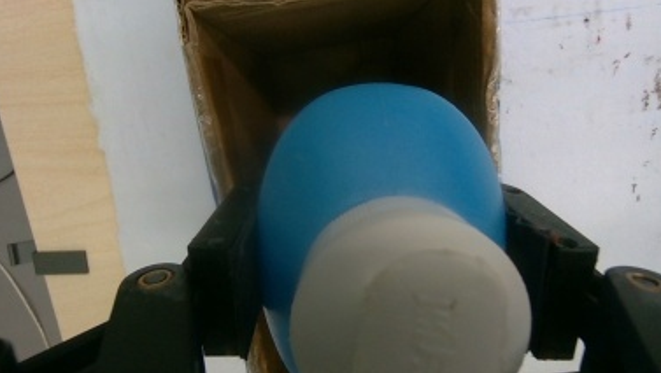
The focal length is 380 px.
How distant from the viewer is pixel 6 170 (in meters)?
1.113

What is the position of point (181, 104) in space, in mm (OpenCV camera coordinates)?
(-118, -65, 301)

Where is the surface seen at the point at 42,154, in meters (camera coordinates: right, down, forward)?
(-0.236, -0.026, 0.313)

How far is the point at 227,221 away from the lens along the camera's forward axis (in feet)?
0.266

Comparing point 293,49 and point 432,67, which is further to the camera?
point 293,49

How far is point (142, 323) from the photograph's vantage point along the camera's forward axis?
0.058 metres

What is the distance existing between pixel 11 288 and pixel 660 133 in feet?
5.118

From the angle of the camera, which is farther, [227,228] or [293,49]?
[293,49]

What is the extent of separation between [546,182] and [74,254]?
1.299 feet

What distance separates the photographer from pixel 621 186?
11.66 inches

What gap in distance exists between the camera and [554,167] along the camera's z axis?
0.961 feet

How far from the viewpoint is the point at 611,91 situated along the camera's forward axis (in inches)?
11.10

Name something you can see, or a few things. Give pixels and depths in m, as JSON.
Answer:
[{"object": "white cap", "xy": [412, 293], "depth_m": 0.053}, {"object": "blue bottle", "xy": [377, 188], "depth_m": 0.073}]

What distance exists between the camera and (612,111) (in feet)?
0.934

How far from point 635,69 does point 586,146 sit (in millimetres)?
66

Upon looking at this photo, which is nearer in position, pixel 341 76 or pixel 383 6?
pixel 383 6

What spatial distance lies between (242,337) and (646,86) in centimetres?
34.5

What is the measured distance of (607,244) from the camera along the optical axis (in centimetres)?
30.5
